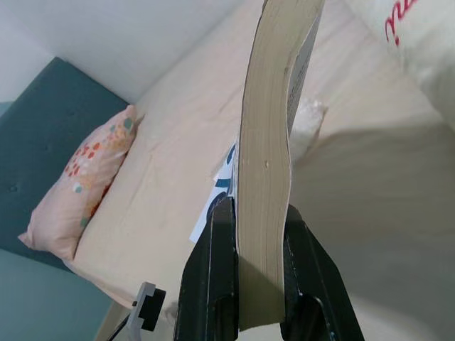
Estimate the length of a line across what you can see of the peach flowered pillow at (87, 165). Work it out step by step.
Actual span ≈ 62.0 cm
Edge pixels: (44, 250), (113, 116)
Span in pixels = sqrt((113 - 44)^2 + (250 - 116)^2) = 151 px
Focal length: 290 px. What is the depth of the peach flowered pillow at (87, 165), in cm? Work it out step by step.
Depth = focal length * actual span / span in pixels = 290 * 62.0 / 151 = 119.1 cm
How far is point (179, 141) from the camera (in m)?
0.775
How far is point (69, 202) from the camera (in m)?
1.112
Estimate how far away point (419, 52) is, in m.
0.191
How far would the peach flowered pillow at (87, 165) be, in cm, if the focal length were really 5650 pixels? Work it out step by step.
Depth = focal length * actual span / span in pixels = 5650 * 62.0 / 151 = 2319.9 cm
